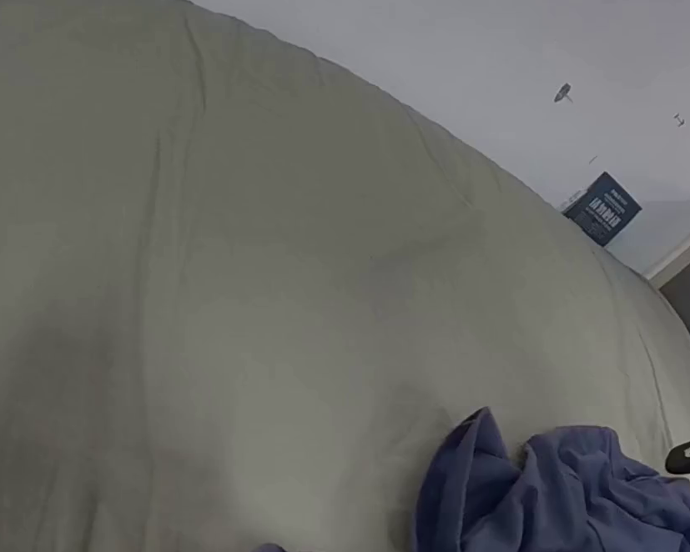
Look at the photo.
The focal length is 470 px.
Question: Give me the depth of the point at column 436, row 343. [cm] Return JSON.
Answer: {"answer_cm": 33.5}

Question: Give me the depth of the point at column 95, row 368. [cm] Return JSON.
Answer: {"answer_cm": 18.2}

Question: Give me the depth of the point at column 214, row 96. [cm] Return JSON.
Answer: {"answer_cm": 40.7}

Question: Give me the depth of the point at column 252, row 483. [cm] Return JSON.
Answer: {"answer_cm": 18.9}

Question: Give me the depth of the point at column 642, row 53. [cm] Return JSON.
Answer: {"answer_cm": 77.2}

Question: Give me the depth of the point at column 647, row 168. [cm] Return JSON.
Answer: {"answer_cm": 95.4}

